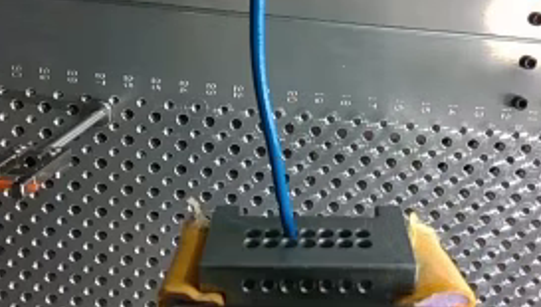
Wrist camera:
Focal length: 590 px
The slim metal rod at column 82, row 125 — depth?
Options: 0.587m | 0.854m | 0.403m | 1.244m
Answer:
0.403m
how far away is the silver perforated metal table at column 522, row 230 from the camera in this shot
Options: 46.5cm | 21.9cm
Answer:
46.5cm
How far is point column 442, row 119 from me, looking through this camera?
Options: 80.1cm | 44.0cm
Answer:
44.0cm
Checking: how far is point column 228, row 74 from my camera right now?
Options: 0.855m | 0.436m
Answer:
0.436m
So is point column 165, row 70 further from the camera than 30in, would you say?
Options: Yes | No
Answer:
No
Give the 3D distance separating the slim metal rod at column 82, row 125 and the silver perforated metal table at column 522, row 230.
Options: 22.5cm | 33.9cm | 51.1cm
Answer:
33.9cm
